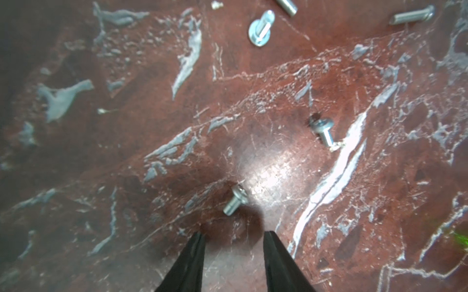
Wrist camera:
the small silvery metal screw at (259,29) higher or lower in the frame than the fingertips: Higher.
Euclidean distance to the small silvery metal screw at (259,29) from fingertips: 10.8 centimeters.
